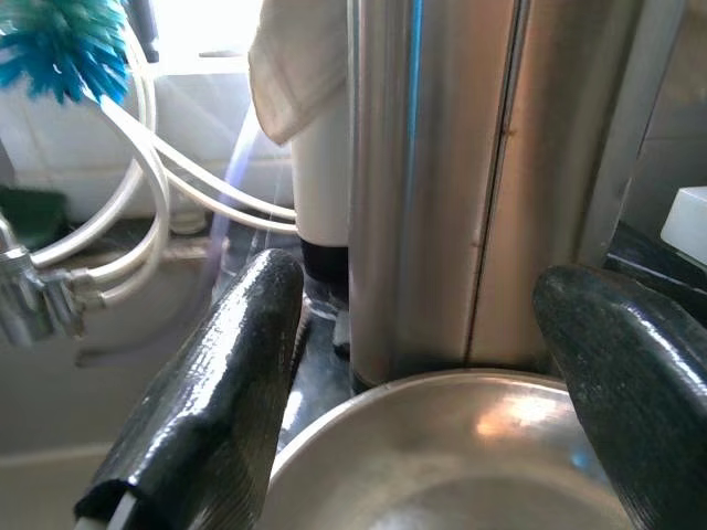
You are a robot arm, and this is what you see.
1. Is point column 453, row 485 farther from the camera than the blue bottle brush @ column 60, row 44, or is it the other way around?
The blue bottle brush @ column 60, row 44, by depth.
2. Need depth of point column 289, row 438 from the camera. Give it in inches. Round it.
I'd estimate 8 inches.
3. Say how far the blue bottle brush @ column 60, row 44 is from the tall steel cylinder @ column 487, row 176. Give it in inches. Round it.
Close to 8 inches.
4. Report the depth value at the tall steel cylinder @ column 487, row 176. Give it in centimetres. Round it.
Its depth is about 16 centimetres.
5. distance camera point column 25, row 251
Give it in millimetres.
It's roughly 239 millimetres from the lens.
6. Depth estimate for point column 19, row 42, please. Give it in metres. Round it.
0.20 metres from the camera.
